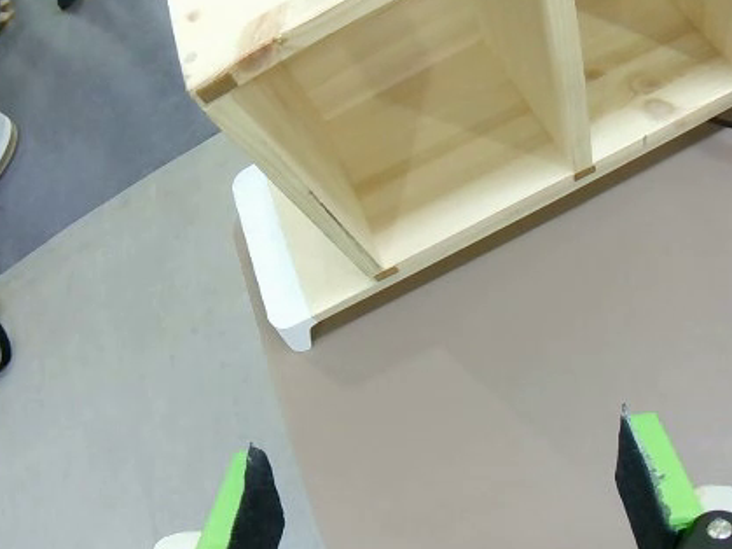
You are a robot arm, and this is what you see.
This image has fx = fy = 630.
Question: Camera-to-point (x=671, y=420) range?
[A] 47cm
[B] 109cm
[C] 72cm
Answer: A

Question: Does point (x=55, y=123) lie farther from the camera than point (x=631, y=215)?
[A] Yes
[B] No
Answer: A

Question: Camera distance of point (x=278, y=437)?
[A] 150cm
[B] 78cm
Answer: A

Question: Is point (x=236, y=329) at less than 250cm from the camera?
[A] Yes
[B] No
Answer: A

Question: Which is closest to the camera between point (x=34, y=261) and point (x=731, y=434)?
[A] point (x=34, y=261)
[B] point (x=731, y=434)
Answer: B

